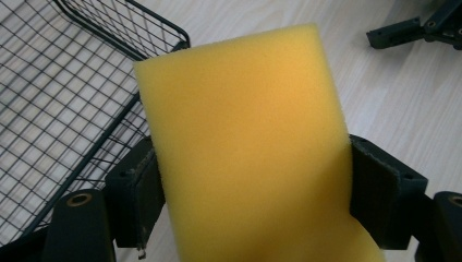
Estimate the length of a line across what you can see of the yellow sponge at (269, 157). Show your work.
Physical span: about 6.6 cm
Opposite edges: (163, 184), (347, 139)
Span in the image = sqrt((347 - 163)^2 + (184 - 139)^2) = 189 px
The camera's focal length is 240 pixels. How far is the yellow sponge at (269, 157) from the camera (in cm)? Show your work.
Distance = focal length * physical span / span in the image = 240 * 6.6 / 189 = 8.4 cm
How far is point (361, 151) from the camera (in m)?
0.081
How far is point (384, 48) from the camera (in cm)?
22.9
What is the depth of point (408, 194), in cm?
6.5
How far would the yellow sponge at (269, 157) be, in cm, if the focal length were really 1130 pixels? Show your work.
Distance = focal length * physical span / span in the image = 1130 * 6.6 / 189 = 39.5 cm
